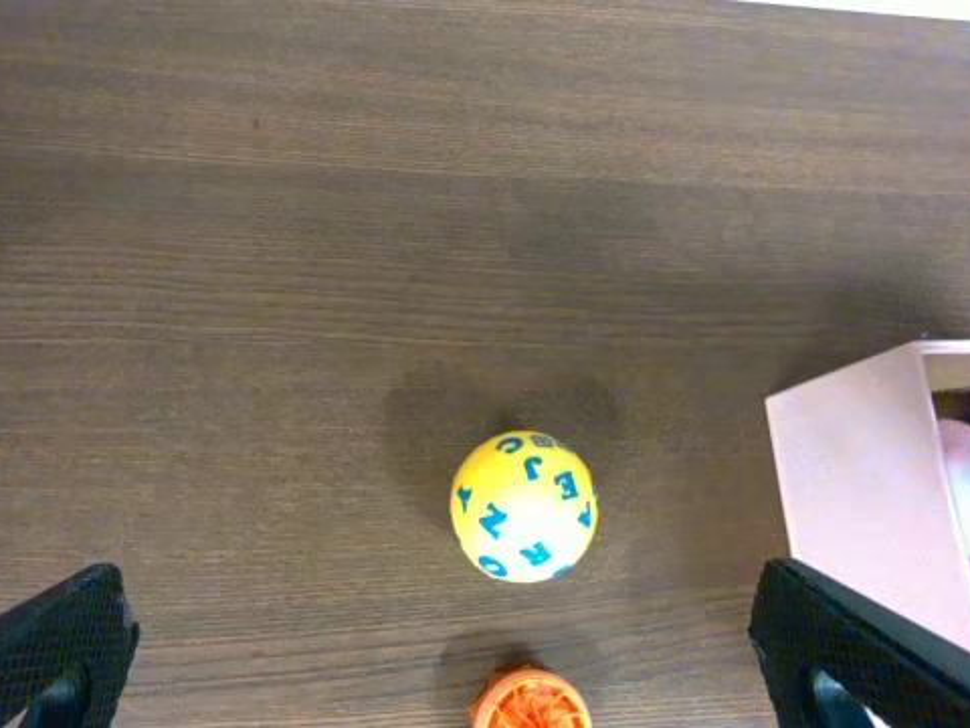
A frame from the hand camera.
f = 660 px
[request] On screen, must the ball move down or up to reach the orange round toy?
[reply] down
[request] Tell me: right or left, which direction moves the gripper away from the orange round toy?
[reply] left
[request] In image coordinates, is the end effector's position right of the ball? (Y/N)
[reply] N.
